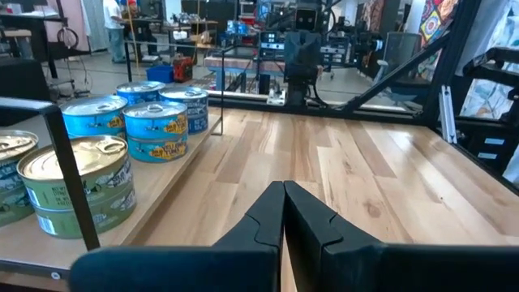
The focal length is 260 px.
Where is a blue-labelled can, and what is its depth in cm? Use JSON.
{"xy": [156, 118], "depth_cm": 33.7}
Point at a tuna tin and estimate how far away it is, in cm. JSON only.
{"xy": [100, 150], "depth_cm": 25.4}
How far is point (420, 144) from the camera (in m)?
0.598
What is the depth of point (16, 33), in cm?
306.8
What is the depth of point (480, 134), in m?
0.706
